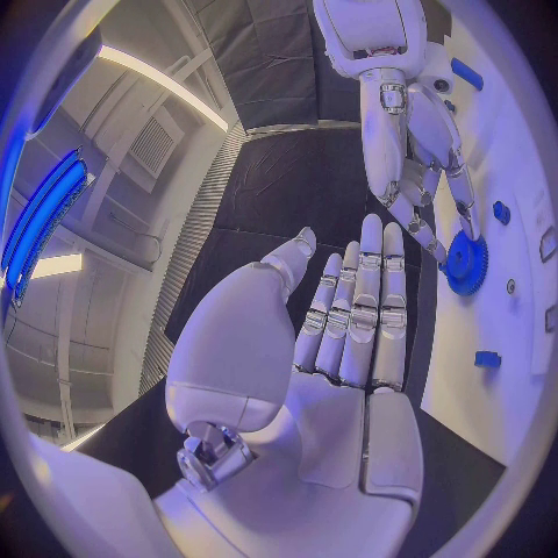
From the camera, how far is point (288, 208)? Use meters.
roughly 0.804 metres

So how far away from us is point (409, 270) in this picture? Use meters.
roughly 0.504 metres

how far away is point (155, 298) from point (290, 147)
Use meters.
roughly 1.471 metres

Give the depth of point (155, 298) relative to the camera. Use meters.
roughly 1.127 metres

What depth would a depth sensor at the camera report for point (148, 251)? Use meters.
roughly 1.254 metres

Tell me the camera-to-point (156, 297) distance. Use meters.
roughly 1.127 metres

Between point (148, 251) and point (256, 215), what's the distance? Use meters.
roughly 1.269 metres

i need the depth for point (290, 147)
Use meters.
roughly 0.930 metres

